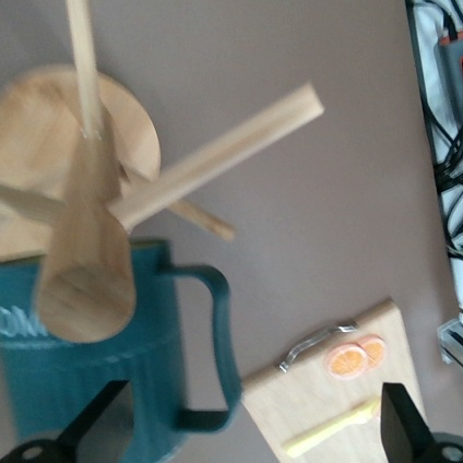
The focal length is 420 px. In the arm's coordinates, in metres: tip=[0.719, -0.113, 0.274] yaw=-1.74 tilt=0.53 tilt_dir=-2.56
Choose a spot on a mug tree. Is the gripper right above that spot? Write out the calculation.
Mug tree: at (223, 146)
Going straight down, the gripper lands at: (232, 354)
Gap right in the picture ≈ -0.001 m
Gap up in the picture ≈ 0.098 m
Picture right, in the arm's axes = (cos(yaw), sin(yaw)) = (cos(-1.74), sin(-1.74)) = (-0.168, -0.986)
Picture up, in the arm's axes = (-sin(yaw), cos(yaw)) = (0.986, -0.168)
Move = gap right × picture right + gap up × picture up = -0.001 × (-0.168, -0.986) + 0.098 × (0.986, -0.168) = (0.097, -0.015) m
Target = tip + move = (0.719, -0.113) + (0.097, -0.015) = (0.816, -0.128) m
Distance to move = √(0.097² + (-0.015)²) = 0.098 m
Lined up (within 0.02 m)? 0.098 ≥ 0.02, so no
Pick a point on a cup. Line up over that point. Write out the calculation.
Cup: at (95, 364)
Going straight down, the gripper lands at: (232, 354)
Gap right in the picture ≈ -0.055 m
Gap up in the picture ≈ 0.016 m, after correcting for the viewing angle (in raw pixels, the point is below the landing spot)
Picture right, in the arm's axes = (cos(yaw), sin(yaw)) = (cos(-1.74), sin(-1.74)) = (-0.168, -0.986)
Picture up, in the arm's axes = (-sin(yaw), cos(yaw)) = (0.986, -0.168)
Move = gap right × picture right + gap up × picture up = -0.055 × (-0.168, -0.986) + 0.016 × (0.986, -0.168) = (0.025, 0.052) m
Target = tip + move = (0.719, -0.113) + (0.025, 0.052) = (0.744, -0.061) m
Distance to move = √(0.025² + 0.052²) = 0.058 m
Lined up before the move (within 0.02 m)? 0.058 ≥ 0.02, so no
